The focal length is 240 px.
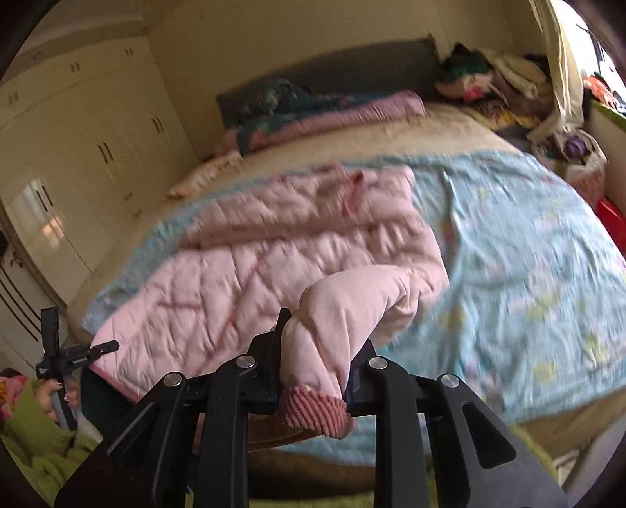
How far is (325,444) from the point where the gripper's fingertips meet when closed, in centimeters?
15.8

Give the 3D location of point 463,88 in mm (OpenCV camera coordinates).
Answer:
(1002, -1109, 1051)

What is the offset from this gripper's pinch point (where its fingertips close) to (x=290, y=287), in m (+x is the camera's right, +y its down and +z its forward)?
(-0.028, 0.003, 0.178)

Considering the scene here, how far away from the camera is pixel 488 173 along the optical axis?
440 millimetres

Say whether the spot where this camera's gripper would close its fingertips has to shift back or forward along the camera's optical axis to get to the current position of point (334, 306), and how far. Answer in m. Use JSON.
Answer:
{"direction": "back", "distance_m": 0.040}

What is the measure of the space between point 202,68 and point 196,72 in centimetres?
9.3

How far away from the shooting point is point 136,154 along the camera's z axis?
187.7 centimetres

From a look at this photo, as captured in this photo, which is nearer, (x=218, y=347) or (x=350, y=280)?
(x=350, y=280)

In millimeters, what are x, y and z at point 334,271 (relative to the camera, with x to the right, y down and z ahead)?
(29, 19, 303)

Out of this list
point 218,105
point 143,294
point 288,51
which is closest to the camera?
point 143,294

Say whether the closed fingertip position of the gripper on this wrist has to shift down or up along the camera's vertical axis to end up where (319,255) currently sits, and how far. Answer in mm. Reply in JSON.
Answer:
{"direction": "up", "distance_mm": 37}

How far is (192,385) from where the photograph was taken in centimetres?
6.5

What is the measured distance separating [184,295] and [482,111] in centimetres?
179.8

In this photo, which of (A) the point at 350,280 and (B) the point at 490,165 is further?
(B) the point at 490,165

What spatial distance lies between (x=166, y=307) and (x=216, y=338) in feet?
0.507

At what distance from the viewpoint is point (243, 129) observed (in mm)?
1507

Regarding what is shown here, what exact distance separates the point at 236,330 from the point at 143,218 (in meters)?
1.390

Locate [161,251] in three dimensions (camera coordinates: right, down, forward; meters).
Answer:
(-0.488, -0.017, 0.672)

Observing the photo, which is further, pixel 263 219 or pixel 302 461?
pixel 263 219

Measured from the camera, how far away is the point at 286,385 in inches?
2.75

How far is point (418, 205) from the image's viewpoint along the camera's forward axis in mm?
426

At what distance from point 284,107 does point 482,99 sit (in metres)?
1.400

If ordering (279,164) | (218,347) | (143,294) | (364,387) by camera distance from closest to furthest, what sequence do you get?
(364,387) → (218,347) → (143,294) → (279,164)

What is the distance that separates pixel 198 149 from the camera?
2646 millimetres

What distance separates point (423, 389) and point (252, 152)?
1649 mm

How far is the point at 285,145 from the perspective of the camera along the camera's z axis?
1.317 m

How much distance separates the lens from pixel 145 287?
436 mm
